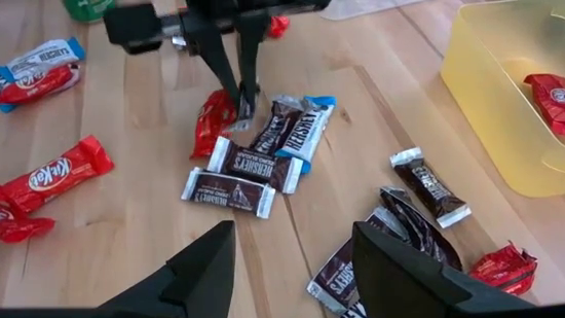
the yellow bin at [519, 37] left-right relation to gripper: Right
forward reach from the jaw tips to the yellow bin: 280 millimetres
